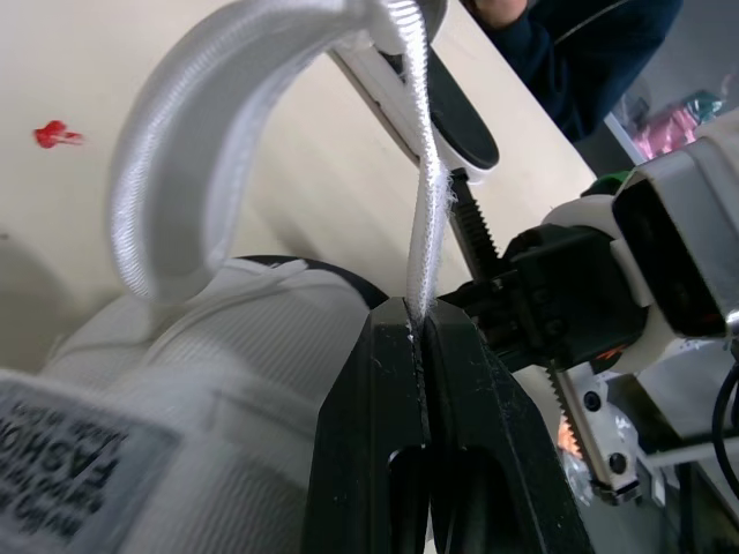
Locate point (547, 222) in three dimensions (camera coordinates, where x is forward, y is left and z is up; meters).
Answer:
(0.169, -0.066, 0.021)

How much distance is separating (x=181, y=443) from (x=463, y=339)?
4.6 cm

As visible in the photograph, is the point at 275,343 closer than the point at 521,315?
Yes

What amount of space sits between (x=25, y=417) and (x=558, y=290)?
131 millimetres

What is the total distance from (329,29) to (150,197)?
42 millimetres

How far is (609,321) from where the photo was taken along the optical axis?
5.40 inches

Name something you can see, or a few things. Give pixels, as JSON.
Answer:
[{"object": "curl", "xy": [173, 173]}]

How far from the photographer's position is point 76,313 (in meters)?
0.136

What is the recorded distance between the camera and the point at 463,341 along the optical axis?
0.239ft

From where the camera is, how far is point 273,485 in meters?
0.071

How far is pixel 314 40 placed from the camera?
73 mm

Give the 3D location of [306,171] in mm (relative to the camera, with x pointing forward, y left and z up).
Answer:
(235, 33, 55)

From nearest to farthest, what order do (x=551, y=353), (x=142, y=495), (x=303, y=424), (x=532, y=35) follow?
(x=142, y=495)
(x=303, y=424)
(x=551, y=353)
(x=532, y=35)

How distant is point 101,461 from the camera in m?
0.063

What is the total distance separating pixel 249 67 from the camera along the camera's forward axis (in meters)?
0.073

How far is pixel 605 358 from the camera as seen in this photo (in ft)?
0.475

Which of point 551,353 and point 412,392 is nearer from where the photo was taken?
point 412,392

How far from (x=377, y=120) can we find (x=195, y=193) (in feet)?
0.774
